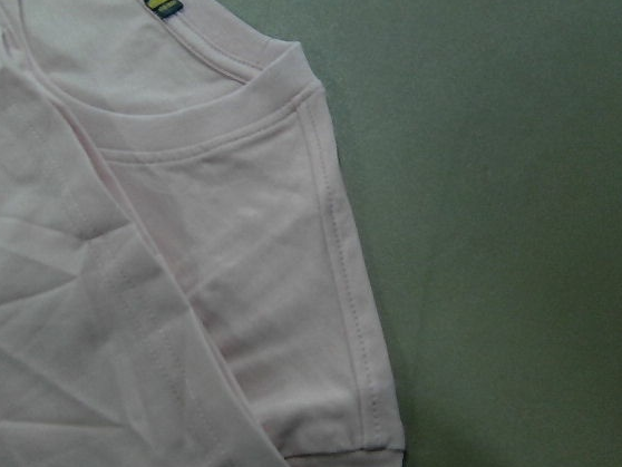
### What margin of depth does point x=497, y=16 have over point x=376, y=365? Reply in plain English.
Around 0.040 m, I think.

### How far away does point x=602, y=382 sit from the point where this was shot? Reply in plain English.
The camera is 0.166 m from point x=602, y=382.

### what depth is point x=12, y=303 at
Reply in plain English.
About 0.185 m.

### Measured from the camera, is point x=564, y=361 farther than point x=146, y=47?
no

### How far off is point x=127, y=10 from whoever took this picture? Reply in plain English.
Maybe 0.224 m.

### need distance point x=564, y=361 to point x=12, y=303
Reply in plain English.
Looks like 0.193 m.

